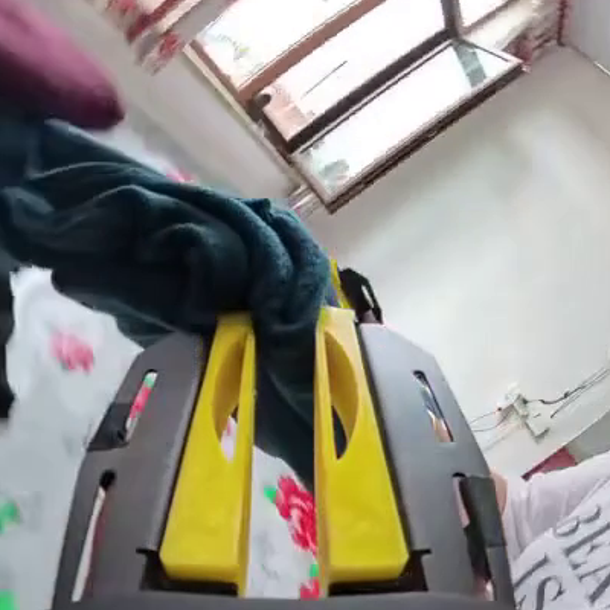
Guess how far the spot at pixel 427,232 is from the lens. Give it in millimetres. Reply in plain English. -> The spot at pixel 427,232 lies at roughly 2688 mm from the camera.
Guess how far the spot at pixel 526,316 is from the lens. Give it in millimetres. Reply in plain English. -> The spot at pixel 526,316 lies at roughly 2388 mm from the camera.
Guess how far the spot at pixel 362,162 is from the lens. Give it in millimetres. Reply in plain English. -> The spot at pixel 362,162 lies at roughly 2613 mm from the camera.
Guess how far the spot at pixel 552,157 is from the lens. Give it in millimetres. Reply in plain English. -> The spot at pixel 552,157 lies at roughly 2405 mm from the camera.
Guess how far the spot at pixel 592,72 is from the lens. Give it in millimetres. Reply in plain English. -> The spot at pixel 592,72 lies at roughly 2322 mm from the camera.
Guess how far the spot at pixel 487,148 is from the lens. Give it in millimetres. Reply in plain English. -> The spot at pixel 487,148 lies at roughly 2581 mm from the camera.
